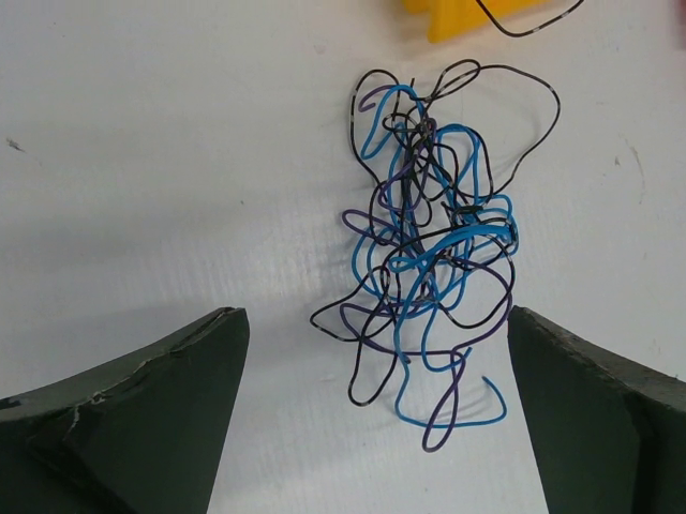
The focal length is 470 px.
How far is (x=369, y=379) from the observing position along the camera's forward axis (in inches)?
8.72

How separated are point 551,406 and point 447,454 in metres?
0.138

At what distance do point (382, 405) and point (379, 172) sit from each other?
0.112 metres

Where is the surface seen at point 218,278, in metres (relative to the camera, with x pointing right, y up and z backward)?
(-0.054, -0.010, -0.207)

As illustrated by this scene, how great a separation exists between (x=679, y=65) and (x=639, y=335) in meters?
0.174

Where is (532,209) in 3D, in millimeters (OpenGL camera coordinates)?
(104, 26, -247)

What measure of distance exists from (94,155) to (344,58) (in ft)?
0.389

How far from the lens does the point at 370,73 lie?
8.80 inches

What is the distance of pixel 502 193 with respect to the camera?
0.243 meters

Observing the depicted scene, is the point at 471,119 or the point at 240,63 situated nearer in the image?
the point at 240,63

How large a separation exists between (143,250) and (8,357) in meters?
0.063

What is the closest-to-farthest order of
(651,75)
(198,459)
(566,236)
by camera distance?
(198,459), (566,236), (651,75)

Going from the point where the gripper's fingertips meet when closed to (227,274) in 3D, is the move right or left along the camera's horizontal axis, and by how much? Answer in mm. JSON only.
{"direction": "left", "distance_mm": 61}

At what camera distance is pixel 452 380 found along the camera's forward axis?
231mm

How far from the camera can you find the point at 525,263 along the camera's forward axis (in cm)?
24.5

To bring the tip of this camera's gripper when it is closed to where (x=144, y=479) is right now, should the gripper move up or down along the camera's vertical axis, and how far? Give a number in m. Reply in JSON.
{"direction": "down", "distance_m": 0.022}

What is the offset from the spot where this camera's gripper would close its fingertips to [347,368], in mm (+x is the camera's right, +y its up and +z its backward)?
(-8, -33, -71)

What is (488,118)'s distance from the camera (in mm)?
242

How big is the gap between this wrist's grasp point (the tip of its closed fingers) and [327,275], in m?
0.073

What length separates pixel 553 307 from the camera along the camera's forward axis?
248 mm

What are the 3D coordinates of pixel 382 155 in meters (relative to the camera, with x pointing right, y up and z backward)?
(0.019, 0.049, -0.227)

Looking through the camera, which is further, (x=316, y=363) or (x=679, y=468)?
(x=316, y=363)

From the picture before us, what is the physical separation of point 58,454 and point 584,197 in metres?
0.267

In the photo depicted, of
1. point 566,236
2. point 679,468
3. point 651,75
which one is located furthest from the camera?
point 651,75

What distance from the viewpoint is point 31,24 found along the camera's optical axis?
7.63 inches

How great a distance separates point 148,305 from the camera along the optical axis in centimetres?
20.0

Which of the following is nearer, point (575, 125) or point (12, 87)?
point (12, 87)
